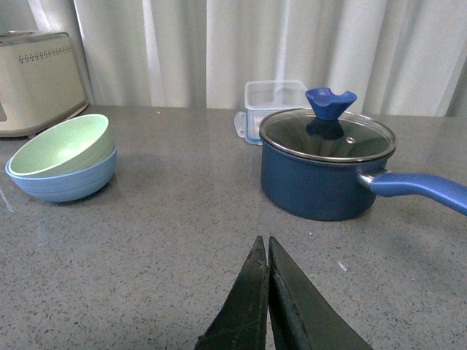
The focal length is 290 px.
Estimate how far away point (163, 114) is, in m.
0.72
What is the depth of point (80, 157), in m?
0.34
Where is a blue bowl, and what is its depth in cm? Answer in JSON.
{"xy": [74, 186], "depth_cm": 35.4}
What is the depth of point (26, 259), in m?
0.30
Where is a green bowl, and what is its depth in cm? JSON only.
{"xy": [78, 142], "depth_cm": 44.2}
